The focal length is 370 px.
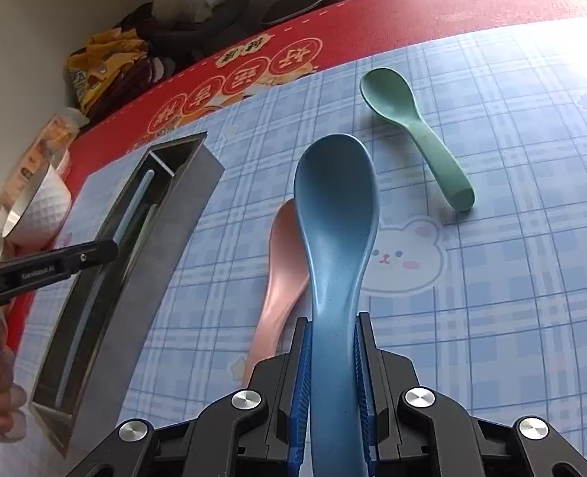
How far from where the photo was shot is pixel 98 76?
824mm

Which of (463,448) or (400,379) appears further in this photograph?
(400,379)

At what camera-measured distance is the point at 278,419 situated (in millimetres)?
75

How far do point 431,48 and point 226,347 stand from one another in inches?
11.97

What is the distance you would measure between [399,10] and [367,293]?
35.7cm

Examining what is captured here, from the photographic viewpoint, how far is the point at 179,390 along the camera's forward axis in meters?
0.22

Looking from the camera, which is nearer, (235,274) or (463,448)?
(463,448)

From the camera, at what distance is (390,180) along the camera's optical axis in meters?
0.23

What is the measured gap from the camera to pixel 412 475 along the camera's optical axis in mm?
62

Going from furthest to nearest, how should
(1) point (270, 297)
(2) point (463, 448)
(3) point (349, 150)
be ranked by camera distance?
(1) point (270, 297), (3) point (349, 150), (2) point (463, 448)

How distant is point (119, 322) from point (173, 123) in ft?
1.03

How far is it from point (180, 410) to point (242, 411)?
0.552ft

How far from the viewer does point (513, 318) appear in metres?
0.15

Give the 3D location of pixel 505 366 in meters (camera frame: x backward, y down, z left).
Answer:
(-0.137, 0.058, -0.094)

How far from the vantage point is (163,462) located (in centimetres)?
6.5

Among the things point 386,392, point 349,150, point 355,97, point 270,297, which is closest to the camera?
point 386,392

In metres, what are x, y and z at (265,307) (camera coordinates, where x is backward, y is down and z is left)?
(-0.202, 0.038, 0.016)

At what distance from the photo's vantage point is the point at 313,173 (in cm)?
15.3

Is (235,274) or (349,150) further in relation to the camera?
(235,274)

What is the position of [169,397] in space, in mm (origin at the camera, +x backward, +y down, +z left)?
(-222, 106, 86)

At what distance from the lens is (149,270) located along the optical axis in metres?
0.26

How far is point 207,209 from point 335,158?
185 millimetres

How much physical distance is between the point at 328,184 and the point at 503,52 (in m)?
0.23
